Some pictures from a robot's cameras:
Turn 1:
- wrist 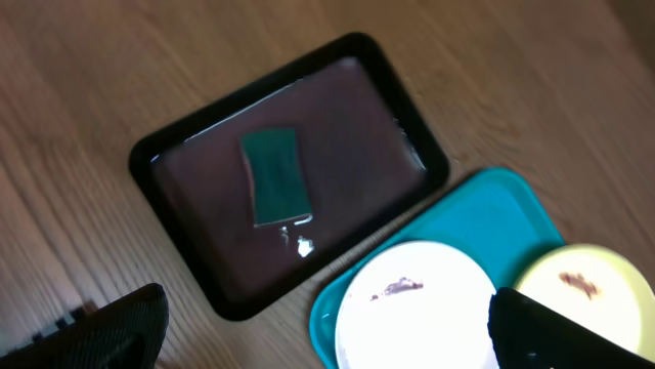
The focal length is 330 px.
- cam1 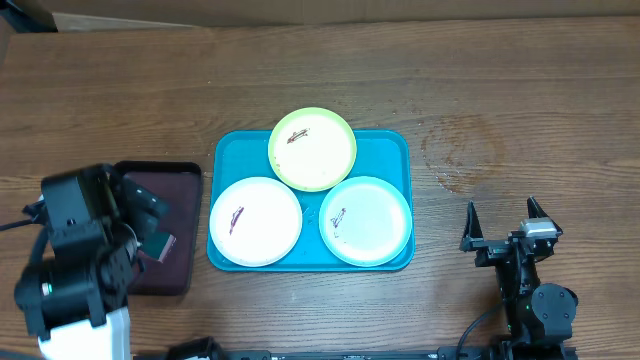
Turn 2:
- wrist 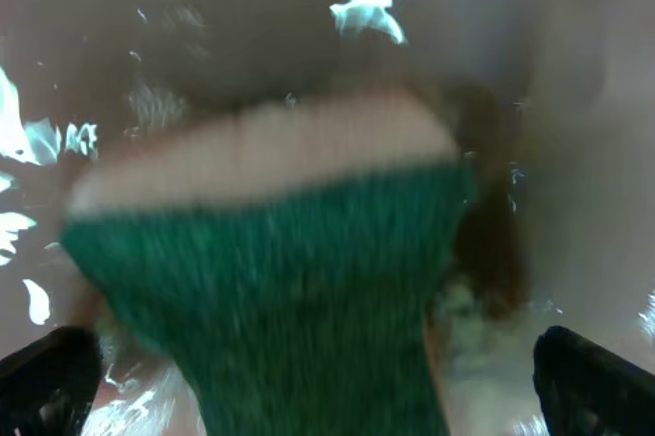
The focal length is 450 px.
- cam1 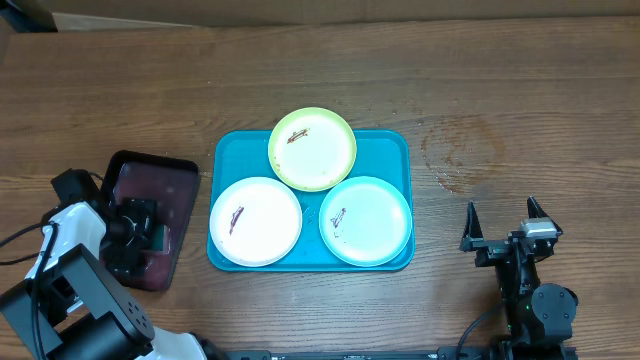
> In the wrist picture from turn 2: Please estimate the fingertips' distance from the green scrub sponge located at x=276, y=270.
2.9 cm.
